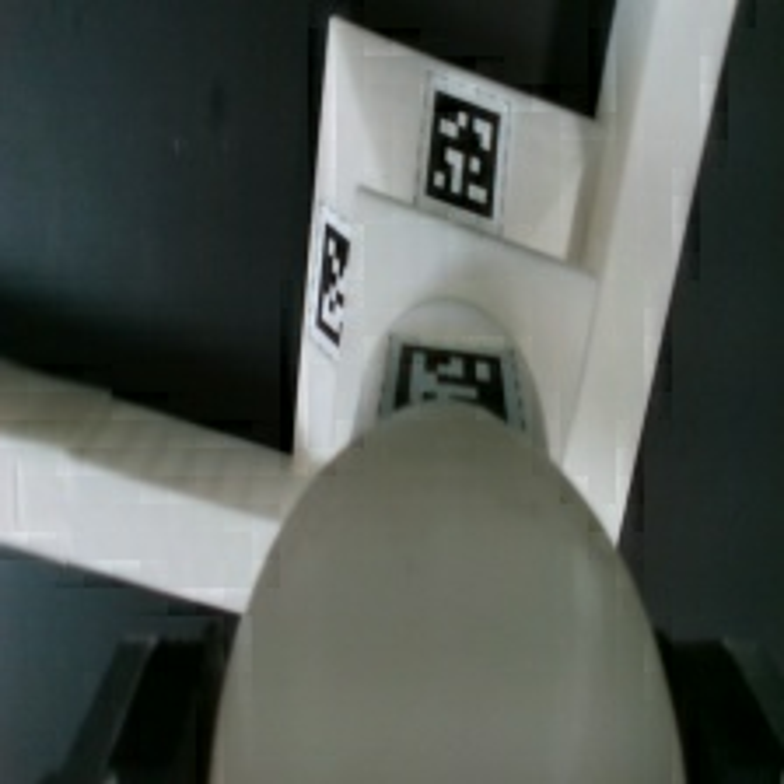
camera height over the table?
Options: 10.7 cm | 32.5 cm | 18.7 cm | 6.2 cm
18.7 cm
